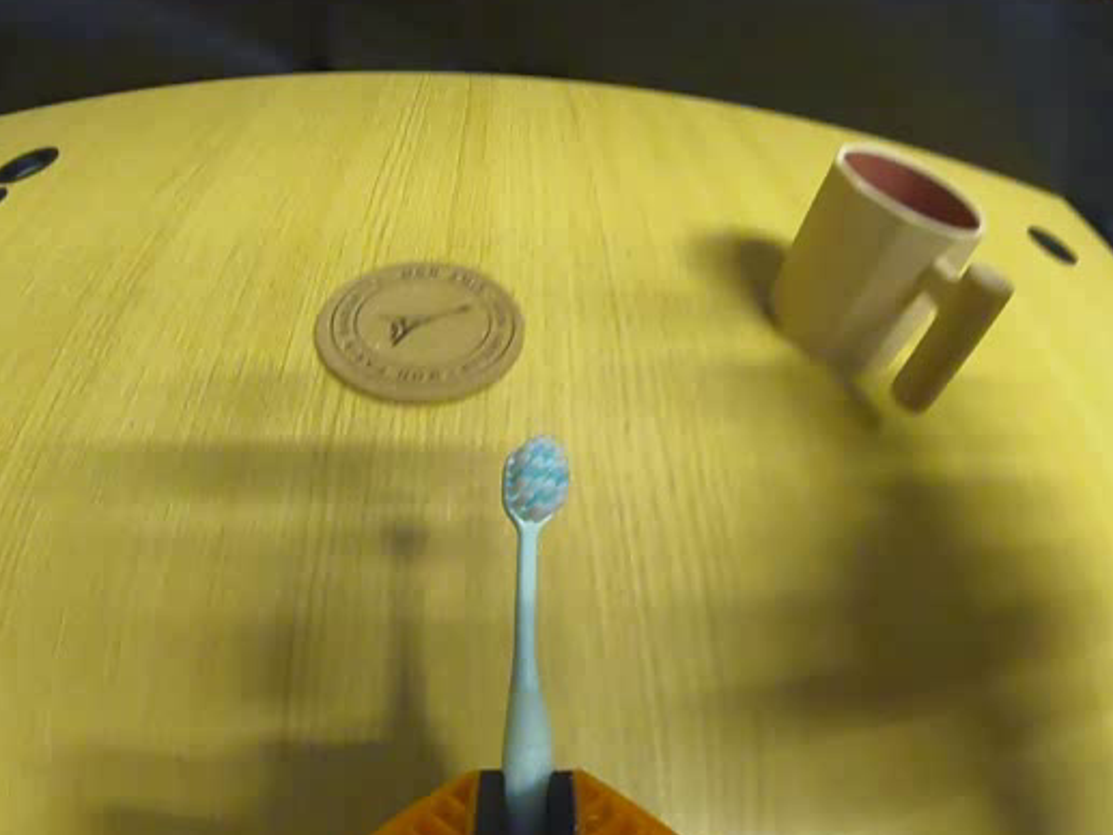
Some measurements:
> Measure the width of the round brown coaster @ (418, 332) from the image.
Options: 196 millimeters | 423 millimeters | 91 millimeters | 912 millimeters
91 millimeters
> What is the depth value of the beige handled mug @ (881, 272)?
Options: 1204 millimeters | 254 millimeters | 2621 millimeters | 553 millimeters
254 millimeters
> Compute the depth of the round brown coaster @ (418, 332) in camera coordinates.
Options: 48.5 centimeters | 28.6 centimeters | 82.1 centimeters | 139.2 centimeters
28.6 centimeters
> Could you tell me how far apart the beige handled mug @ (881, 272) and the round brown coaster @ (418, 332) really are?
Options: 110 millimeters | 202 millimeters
202 millimeters
